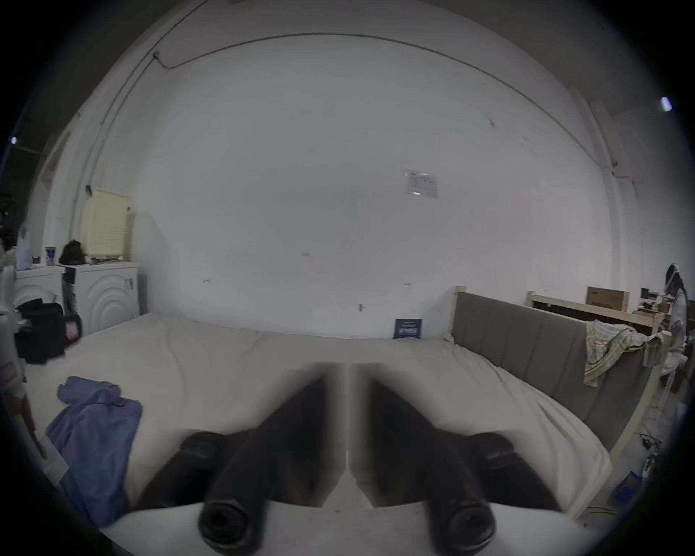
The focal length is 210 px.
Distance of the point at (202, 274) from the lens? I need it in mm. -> About 1104 mm
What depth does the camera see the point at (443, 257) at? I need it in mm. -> About 1211 mm
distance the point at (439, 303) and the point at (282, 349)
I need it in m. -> About 0.965 m
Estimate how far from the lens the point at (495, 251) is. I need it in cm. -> About 123.8 cm
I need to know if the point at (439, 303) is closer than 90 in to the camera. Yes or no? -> Yes
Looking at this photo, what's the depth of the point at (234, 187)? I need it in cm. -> About 108.6 cm
